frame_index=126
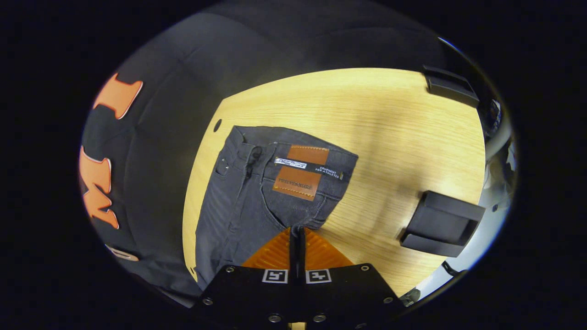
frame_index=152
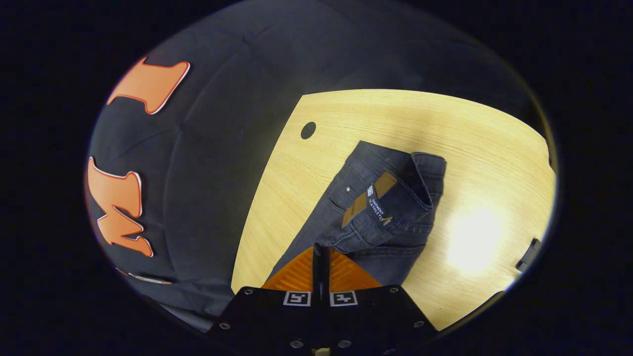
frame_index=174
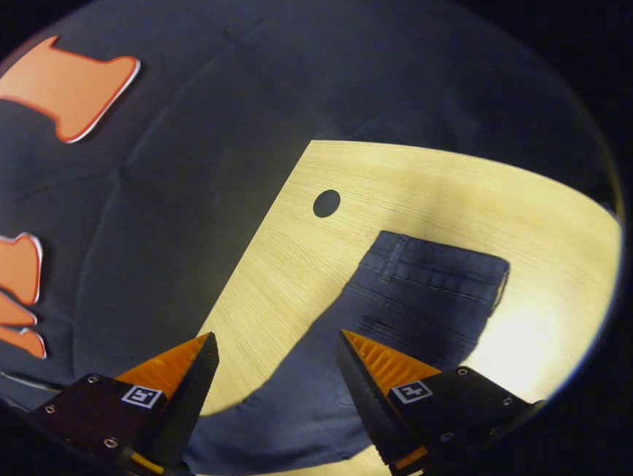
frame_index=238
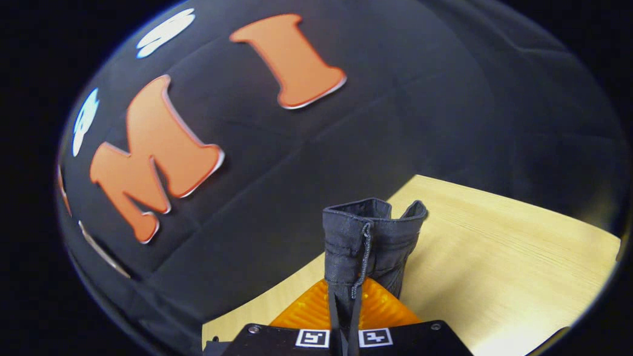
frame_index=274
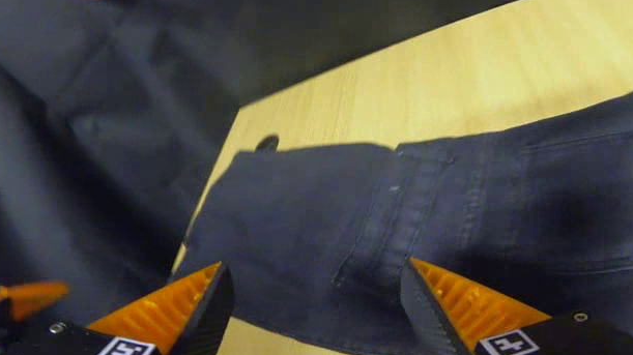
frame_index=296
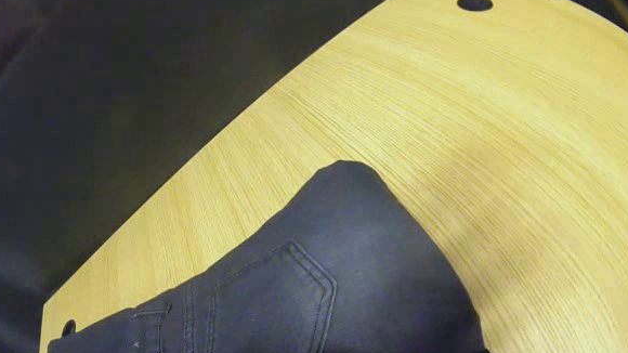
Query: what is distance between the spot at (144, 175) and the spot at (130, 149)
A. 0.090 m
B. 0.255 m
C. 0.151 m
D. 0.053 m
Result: D
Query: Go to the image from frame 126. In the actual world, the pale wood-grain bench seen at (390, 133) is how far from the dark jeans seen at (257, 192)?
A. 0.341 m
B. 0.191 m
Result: B
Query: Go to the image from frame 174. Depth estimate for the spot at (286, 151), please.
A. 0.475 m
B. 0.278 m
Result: A
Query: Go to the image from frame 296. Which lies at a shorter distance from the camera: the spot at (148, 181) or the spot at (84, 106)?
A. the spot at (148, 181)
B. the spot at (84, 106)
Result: B
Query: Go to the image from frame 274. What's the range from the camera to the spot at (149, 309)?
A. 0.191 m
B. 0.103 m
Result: B
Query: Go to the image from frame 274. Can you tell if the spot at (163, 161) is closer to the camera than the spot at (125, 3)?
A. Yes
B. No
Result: B
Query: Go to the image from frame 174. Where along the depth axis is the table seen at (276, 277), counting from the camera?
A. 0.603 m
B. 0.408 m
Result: B
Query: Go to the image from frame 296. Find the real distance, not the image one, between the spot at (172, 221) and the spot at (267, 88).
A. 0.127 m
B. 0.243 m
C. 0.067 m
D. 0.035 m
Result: B
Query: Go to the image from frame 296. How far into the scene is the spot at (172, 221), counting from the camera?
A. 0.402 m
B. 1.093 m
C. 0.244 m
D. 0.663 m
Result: A
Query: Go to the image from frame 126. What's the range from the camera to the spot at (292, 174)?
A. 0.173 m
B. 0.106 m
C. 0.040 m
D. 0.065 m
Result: A
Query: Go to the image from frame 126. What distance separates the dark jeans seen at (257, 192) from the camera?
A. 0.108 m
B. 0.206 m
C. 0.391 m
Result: B
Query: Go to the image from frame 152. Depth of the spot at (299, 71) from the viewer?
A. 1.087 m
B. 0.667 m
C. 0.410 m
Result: C
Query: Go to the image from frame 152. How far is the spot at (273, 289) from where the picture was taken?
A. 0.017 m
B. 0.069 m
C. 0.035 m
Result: B
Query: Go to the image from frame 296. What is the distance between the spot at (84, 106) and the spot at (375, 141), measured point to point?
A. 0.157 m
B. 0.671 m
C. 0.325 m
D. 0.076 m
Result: C
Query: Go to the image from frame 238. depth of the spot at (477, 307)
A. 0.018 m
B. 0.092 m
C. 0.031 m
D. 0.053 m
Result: B
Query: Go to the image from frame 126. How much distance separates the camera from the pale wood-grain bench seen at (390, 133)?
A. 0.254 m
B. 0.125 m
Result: B
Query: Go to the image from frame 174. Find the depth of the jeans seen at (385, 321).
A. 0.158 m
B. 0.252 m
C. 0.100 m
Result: B
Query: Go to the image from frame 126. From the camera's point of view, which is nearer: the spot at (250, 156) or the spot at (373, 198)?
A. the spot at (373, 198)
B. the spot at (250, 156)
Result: A
